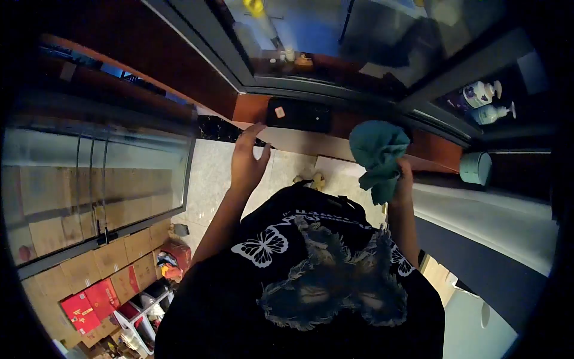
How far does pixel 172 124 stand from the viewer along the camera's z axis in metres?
1.370

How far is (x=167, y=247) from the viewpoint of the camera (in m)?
1.406

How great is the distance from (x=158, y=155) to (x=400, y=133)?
6.037 feet

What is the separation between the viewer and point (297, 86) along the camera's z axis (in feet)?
1.294

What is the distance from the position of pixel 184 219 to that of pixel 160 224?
0.258m

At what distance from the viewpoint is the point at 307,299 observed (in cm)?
15.4

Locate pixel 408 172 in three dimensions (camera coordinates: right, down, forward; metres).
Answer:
(0.237, -0.011, 0.292)

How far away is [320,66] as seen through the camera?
0.427 metres

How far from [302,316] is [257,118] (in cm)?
43.8

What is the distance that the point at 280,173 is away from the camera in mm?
1452

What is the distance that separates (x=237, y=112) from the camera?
1.526 feet

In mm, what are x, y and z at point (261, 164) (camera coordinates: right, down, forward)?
(-47, -28, 389)

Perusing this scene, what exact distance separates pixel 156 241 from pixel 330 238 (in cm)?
173.6

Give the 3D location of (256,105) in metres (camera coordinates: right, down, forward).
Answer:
(-0.072, -0.191, 0.456)

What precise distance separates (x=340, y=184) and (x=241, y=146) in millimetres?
1172

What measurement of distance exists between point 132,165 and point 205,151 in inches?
32.51

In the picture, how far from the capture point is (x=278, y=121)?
45.4 centimetres

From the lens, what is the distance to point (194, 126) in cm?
145.7
